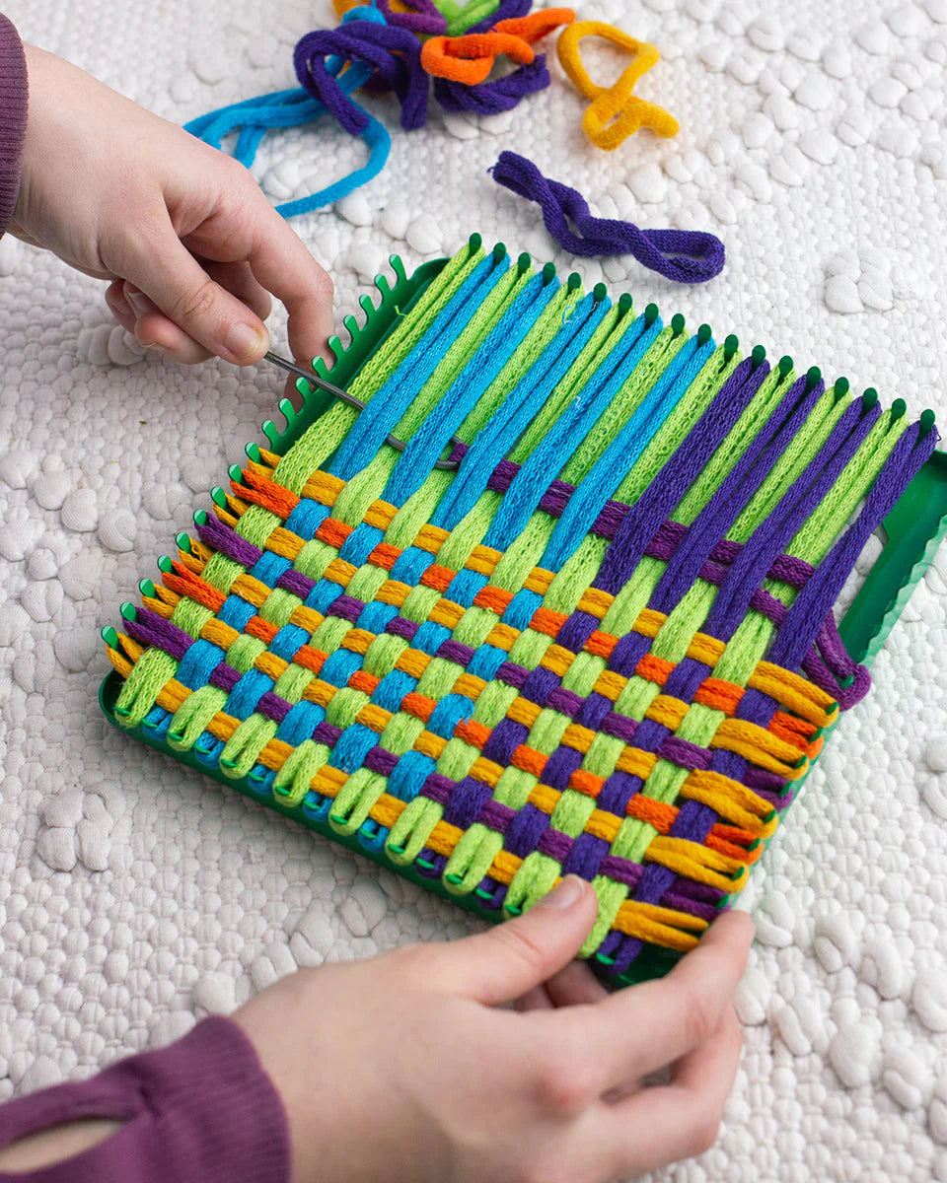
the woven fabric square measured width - 21.2 cm
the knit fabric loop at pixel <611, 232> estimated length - 8.3 cm
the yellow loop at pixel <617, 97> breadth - 3.5 cm
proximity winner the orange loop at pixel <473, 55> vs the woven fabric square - the woven fabric square
